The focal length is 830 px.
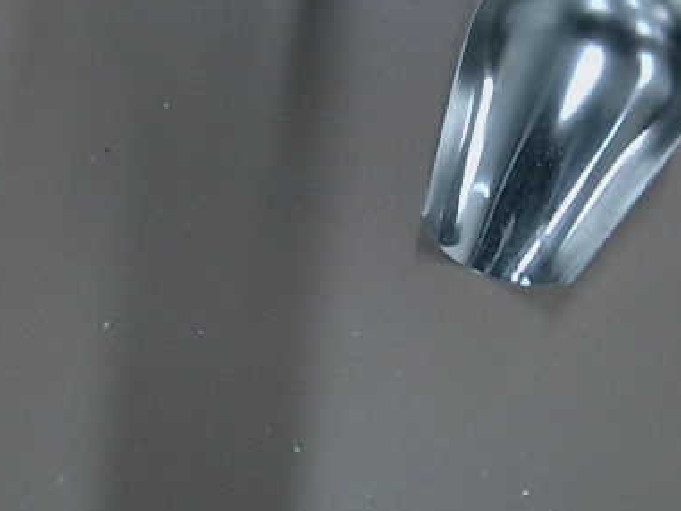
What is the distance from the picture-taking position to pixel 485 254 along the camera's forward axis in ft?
1.146

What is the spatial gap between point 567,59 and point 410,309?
4.91 inches

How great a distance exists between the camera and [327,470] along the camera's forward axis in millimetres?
370

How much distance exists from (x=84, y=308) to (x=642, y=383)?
25.0 centimetres

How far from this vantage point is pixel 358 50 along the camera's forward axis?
1.203 ft

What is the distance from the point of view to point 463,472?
36.6 centimetres

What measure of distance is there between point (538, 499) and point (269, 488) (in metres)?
0.120

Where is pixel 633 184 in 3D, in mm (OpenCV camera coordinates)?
(118, -28, 332)

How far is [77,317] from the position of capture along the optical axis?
1.234ft

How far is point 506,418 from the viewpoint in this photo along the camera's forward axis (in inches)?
14.37

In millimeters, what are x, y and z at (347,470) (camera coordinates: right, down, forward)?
(3, 96, 370)

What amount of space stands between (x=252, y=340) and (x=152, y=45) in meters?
0.140

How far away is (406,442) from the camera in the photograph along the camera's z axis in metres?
0.368

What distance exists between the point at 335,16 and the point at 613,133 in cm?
13.1

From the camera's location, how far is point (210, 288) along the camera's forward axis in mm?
372

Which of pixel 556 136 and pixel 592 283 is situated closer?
pixel 556 136

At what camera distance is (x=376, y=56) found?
0.366 meters

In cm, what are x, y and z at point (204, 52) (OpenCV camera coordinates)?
(-6.1, -9.1, 37.1)

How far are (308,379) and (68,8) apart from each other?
199 mm

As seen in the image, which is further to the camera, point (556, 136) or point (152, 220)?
point (152, 220)
